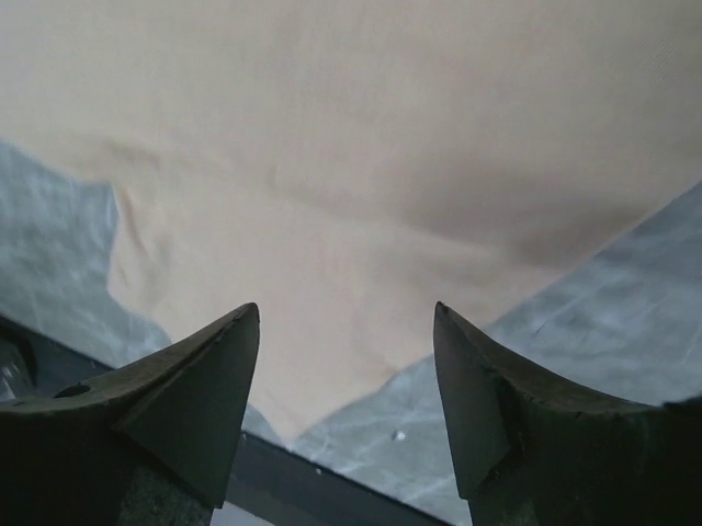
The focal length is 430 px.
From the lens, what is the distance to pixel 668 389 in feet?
0.64

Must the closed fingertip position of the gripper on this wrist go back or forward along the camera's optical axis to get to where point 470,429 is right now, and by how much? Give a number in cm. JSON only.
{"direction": "back", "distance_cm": 5.0}

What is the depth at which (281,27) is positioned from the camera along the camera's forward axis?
0.17 m

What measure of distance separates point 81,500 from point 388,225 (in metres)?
0.16

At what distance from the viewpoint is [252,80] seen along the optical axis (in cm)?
18.9

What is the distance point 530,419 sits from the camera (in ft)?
0.21

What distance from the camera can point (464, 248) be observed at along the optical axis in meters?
0.20

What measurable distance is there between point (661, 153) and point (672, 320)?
0.07 m

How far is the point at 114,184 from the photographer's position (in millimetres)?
252

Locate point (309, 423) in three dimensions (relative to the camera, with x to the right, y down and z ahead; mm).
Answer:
(-35, 115, 305)

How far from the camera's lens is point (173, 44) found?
19.3 centimetres

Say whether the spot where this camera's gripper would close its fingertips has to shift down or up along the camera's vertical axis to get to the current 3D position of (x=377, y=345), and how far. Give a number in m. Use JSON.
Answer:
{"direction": "down", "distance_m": 0.030}

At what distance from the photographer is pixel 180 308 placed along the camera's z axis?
290 millimetres

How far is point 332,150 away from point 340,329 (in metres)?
0.10

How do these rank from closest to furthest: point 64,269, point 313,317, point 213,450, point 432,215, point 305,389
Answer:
1. point 213,450
2. point 432,215
3. point 313,317
4. point 305,389
5. point 64,269

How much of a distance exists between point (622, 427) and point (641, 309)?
0.545 ft

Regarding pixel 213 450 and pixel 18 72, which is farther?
pixel 18 72

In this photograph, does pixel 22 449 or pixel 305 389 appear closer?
pixel 22 449

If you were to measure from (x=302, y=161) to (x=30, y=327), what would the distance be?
338 millimetres

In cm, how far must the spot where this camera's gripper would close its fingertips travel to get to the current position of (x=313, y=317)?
10.5

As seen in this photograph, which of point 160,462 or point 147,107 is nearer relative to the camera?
point 160,462

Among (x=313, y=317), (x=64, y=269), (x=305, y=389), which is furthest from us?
(x=64, y=269)

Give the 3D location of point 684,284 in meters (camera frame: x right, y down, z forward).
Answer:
(0.130, 0.009, 0.170)

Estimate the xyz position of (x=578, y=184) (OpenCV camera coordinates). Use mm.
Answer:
(84, -29, 165)

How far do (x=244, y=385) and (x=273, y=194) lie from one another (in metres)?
0.11

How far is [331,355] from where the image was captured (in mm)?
261

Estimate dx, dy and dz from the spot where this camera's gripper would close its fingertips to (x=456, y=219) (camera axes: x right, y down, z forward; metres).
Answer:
(0.048, -0.037, 0.041)
